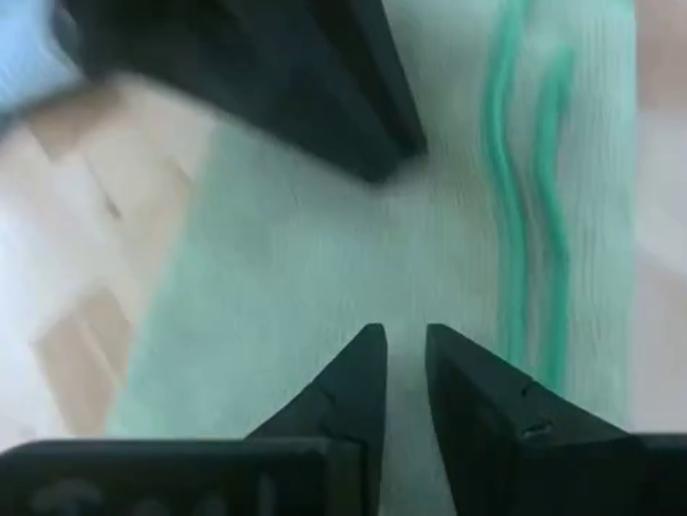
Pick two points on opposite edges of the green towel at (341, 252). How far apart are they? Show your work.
Real span: about 15.7 cm
Edges: (178, 250), (631, 258)
Span in pixels = sqrt((631 - 178)^2 + (258 - 250)^2) = 453 px
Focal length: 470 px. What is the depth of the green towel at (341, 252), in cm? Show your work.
Distance from the camera = focal length * real span / span in pixels = 470 * 15.7 / 453 = 16.3 cm
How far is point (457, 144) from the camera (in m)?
0.160
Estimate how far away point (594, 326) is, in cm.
13.2
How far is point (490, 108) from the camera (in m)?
0.159
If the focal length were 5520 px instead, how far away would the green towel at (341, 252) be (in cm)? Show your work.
Distance from the camera = focal length * real span / span in pixels = 5520 * 15.7 / 453 = 191.3 cm
